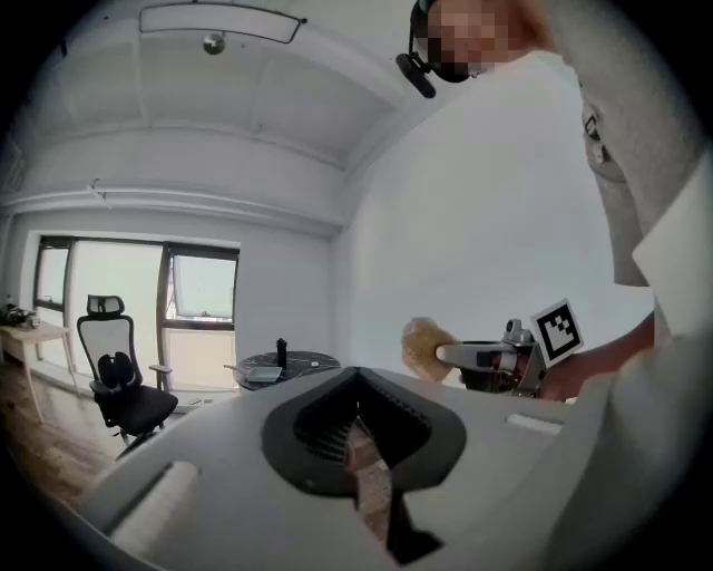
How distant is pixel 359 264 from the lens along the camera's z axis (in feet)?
4.89

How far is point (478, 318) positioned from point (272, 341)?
69.56 inches

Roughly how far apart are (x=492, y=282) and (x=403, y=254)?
565 millimetres

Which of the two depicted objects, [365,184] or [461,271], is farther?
[365,184]

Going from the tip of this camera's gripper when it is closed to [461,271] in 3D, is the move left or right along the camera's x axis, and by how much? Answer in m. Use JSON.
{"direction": "right", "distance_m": 0.498}

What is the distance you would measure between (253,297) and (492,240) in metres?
1.95

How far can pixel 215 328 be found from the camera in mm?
1564

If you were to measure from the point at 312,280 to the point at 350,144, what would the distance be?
1.79 metres

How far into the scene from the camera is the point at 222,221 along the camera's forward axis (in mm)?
1454

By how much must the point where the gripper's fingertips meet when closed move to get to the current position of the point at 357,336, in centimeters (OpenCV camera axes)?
(-0.1, 39.8, 132.3)

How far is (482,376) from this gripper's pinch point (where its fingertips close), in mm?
198

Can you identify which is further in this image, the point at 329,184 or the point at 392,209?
the point at 329,184

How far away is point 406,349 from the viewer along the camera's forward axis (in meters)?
0.24

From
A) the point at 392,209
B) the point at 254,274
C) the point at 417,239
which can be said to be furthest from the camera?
the point at 254,274

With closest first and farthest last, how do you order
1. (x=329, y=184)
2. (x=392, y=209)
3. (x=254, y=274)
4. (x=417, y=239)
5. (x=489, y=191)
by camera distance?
(x=489, y=191)
(x=417, y=239)
(x=392, y=209)
(x=254, y=274)
(x=329, y=184)

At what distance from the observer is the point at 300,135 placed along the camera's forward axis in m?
1.59

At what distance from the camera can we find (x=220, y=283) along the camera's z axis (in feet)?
5.48

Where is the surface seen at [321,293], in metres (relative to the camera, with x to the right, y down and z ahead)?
(-0.408, 0.107, 1.941)

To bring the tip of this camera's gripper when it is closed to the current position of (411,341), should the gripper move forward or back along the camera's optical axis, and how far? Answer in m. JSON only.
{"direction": "forward", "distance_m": 0.131}

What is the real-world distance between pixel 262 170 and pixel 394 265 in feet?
5.77

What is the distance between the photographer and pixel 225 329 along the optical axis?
1.62 m

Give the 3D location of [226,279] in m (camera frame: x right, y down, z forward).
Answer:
(-1.539, -0.064, 1.712)

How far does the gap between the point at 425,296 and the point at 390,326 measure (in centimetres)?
33.7

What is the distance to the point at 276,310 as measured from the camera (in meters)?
1.67

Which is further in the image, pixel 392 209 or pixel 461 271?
pixel 392 209

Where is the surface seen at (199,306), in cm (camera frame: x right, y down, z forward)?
(-181.4, 24.9, 153.0)

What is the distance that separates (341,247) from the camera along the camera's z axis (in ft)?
5.89
